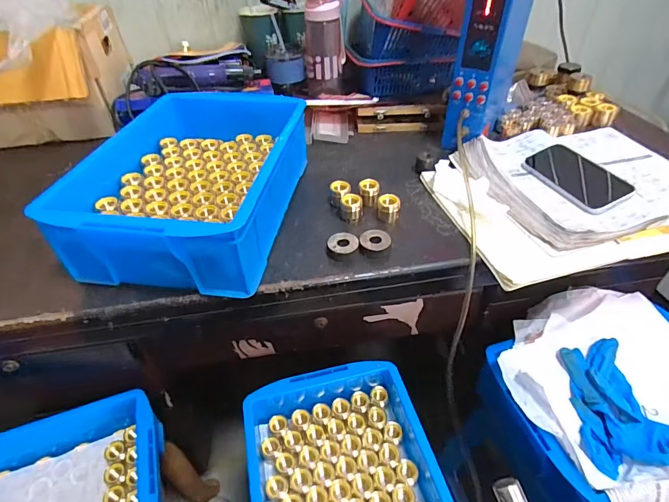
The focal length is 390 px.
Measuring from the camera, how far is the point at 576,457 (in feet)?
1.65

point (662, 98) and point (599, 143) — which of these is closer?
point (599, 143)

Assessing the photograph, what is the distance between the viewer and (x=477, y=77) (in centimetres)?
60.9

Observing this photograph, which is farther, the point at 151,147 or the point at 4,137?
the point at 4,137

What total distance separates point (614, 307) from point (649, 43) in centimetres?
83.4

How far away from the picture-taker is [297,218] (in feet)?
1.89

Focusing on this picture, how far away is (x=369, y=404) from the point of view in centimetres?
62.3

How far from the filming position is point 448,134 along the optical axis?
674 mm

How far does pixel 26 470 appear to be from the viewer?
59.4 cm

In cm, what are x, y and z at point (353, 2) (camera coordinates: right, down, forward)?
(4.0, -52.2, 83.0)

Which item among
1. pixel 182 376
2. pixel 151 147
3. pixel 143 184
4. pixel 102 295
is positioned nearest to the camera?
pixel 102 295

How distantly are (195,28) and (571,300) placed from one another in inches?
36.39

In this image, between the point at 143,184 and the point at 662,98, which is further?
the point at 662,98

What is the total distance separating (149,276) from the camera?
1.505ft

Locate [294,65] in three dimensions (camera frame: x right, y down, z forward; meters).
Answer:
(-0.084, -0.388, 0.823)

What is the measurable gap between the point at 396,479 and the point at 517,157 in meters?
0.52

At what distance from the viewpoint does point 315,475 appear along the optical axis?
0.55 meters

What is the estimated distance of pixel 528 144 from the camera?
675 millimetres

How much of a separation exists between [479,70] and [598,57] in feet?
2.26

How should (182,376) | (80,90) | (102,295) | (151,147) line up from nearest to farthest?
(102,295)
(151,147)
(80,90)
(182,376)

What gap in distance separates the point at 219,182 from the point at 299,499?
1.444ft

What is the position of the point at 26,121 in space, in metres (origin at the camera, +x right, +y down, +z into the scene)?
(-0.556, -0.233, 0.713)

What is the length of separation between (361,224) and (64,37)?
570mm
